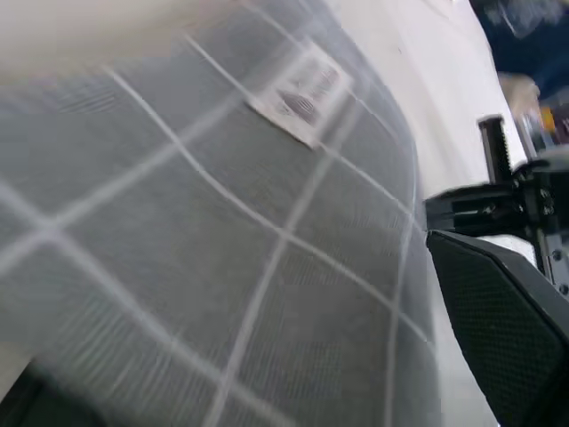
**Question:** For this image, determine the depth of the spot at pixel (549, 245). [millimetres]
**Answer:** Around 189 millimetres.

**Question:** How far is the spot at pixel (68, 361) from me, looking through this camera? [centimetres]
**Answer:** Roughly 8.7 centimetres.

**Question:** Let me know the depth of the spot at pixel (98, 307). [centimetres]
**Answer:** Close to 9.3 centimetres.

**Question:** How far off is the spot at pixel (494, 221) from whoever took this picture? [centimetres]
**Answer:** 20.3 centimetres from the camera.

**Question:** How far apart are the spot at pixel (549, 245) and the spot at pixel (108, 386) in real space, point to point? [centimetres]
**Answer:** I get 21.7 centimetres.

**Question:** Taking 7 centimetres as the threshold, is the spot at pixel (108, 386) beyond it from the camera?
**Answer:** Yes

